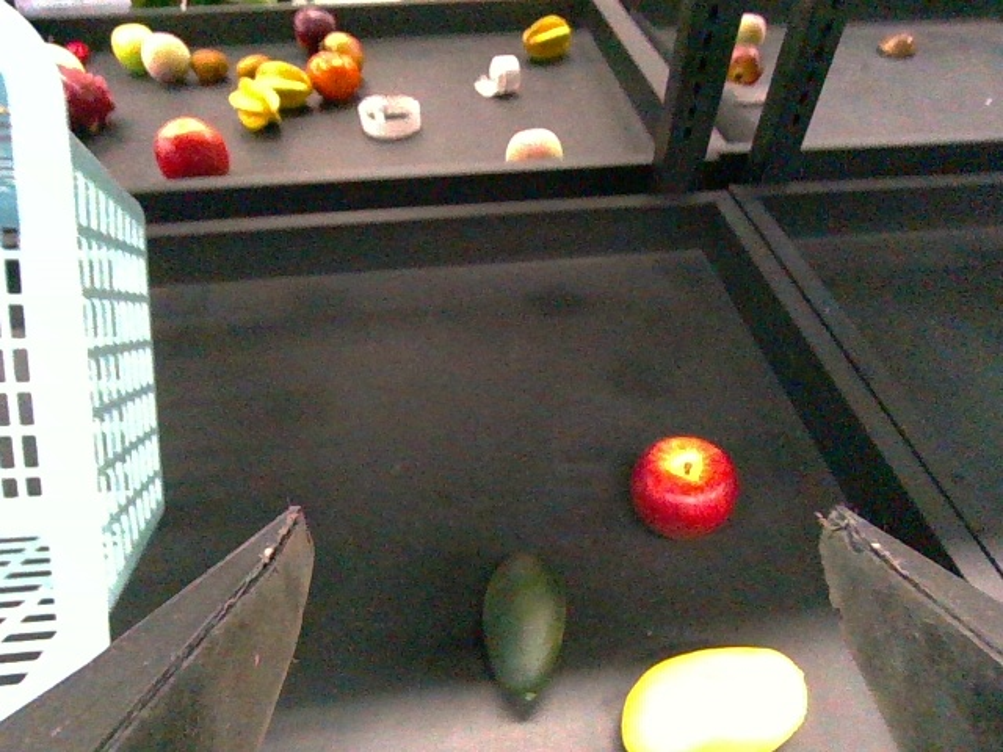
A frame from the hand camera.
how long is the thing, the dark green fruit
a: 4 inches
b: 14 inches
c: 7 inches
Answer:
a
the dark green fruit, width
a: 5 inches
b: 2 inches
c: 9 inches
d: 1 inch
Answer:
b
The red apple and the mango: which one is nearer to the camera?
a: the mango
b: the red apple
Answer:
a
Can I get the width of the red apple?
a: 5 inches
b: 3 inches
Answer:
b
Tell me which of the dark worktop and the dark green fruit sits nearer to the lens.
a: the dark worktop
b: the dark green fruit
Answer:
b
